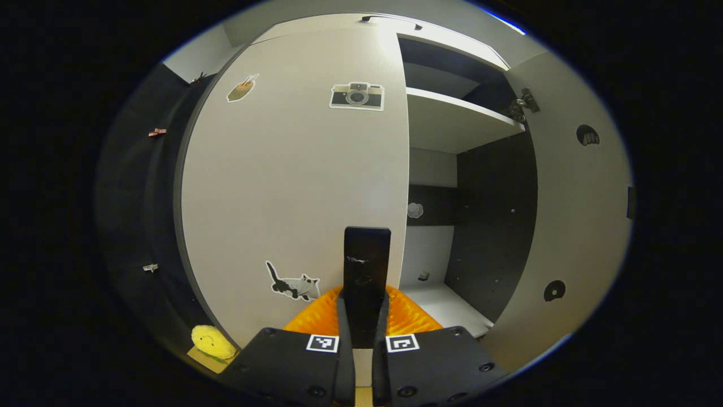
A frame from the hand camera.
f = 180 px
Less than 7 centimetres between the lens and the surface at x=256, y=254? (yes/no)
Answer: No
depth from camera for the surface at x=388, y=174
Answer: Roughly 15 centimetres
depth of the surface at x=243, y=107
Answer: Roughly 14 centimetres
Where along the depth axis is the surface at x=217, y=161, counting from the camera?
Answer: Roughly 14 centimetres
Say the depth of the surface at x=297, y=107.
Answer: Roughly 14 centimetres
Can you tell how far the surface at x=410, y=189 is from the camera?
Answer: Roughly 46 centimetres
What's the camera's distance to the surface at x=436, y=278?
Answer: Roughly 49 centimetres
